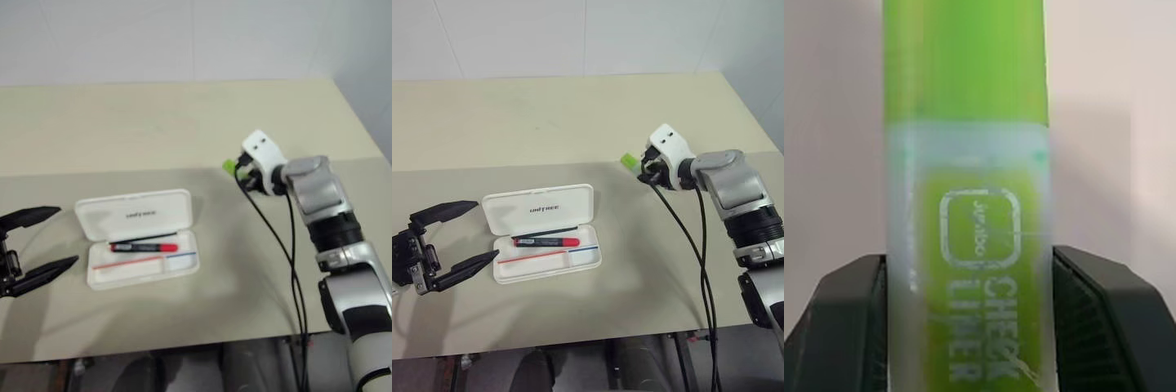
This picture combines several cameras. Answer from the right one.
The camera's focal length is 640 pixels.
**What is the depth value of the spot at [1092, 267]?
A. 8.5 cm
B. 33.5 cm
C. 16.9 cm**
A

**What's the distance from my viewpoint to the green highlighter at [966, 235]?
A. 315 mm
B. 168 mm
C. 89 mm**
C

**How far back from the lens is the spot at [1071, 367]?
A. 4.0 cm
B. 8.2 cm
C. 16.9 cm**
B

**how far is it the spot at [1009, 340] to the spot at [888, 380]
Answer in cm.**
1.8 cm.

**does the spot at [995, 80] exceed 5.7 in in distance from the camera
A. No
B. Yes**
A

